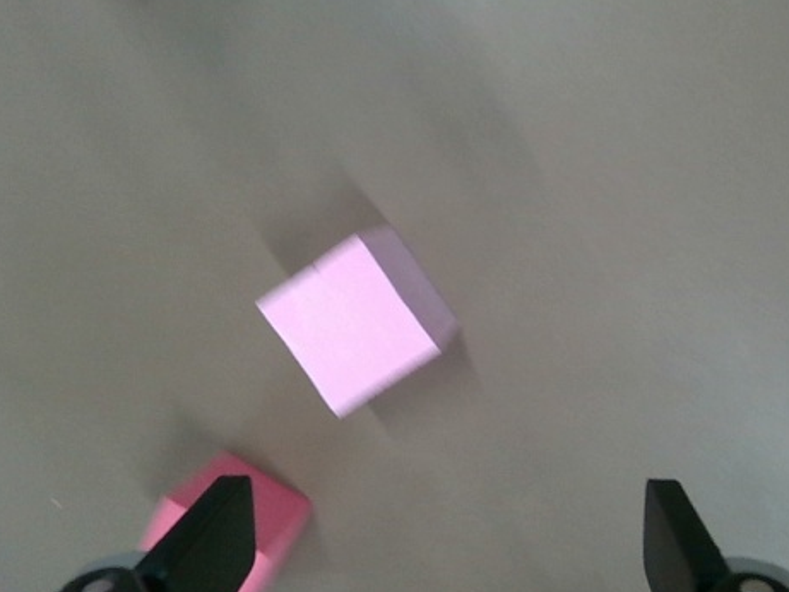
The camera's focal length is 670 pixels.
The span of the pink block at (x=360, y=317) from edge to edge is 7.5 centimetres.
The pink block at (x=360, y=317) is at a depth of 30.2 centimetres.
